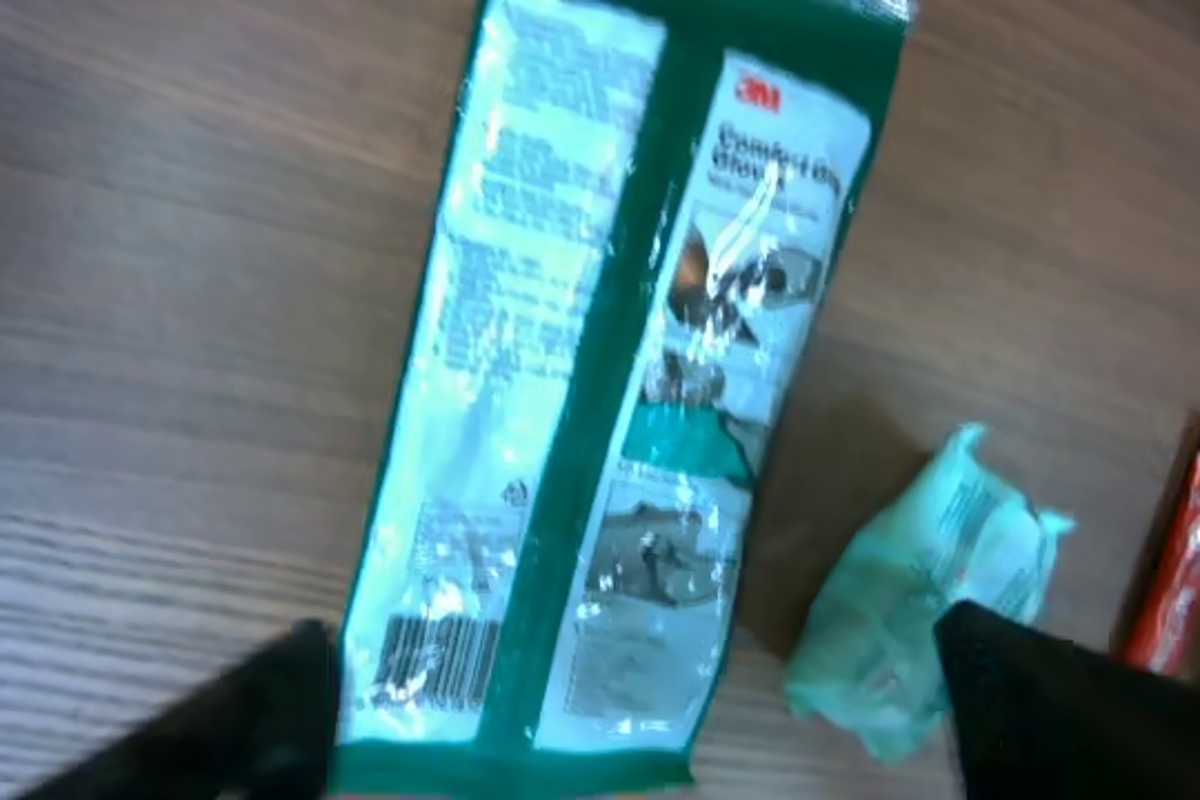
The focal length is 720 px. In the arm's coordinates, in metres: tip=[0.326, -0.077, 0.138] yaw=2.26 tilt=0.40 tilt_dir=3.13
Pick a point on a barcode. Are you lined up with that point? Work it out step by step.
Barcode: pixel (436, 654)
Where the gripper would land: (530, 440)
Offset right in the image ≈ -0.030 m
Offset up in the image ≈ -0.067 m
Image right, in the arm's axes = (cos(yaw), sin(yaw)) = (cos(2.26), sin(2.26)) = (-0.636, 0.772)
Image up, in the arm's axes = (-sin(yaw), cos(yaw)) = (-0.772, -0.636)
Move = offset right × image right + offset up × image up = -0.030 × (-0.636, 0.772) + (-0.067) × (-0.772, -0.636) = (0.071, 0.019) m
Target = tip + move = (0.326, -0.077) + (0.071, 0.019) = (0.397, -0.058) m
Distance to move = √(0.071² + 0.019²) = 0.073 m
Lined up (within 0.02 m)? 0.073 ≥ 0.02, so no
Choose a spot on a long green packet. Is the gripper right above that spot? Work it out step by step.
Long green packet: pixel (605, 378)
Where the gripper would land: (530, 440)
Offset right in the image ≈ 0.025 m
Offset up in the image ≈ 0.019 m
Image right, in the arm's axes = (cos(yaw), sin(yaw)) = (cos(2.26), sin(2.26)) = (-0.636, 0.772)
Image up, in the arm's axes = (-sin(yaw), cos(yaw)) = (-0.772, -0.636)
Move = offset right × image right + offset up × image up = 0.025 × (-0.636, 0.772) + 0.019 × (-0.772, -0.636) = (-0.031, 0.007) m
Target = tip + move = (0.326, -0.077) + (-0.031, 0.007) = (0.295, -0.070) m
Distance to move = √((-0.031)² + 0.007²) = 0.032 m
Lined up (within 0.02 m)? 0.032 ≥ 0.02, so no
